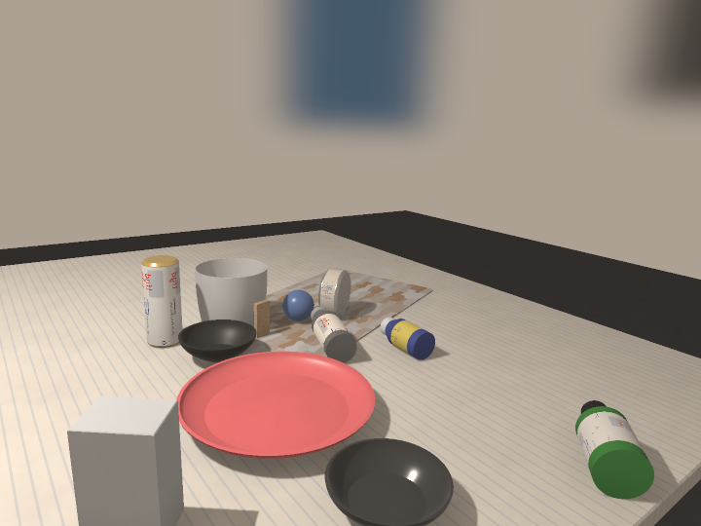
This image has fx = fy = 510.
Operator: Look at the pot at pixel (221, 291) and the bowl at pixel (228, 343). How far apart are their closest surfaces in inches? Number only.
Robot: 0.3
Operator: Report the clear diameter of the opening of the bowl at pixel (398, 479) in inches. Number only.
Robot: 4.4
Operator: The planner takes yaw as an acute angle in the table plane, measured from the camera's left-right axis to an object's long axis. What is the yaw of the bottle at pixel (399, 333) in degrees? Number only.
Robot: 56
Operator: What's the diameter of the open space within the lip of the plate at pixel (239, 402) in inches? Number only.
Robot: 8.8
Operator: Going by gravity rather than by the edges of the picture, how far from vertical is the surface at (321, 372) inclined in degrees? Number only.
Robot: 63
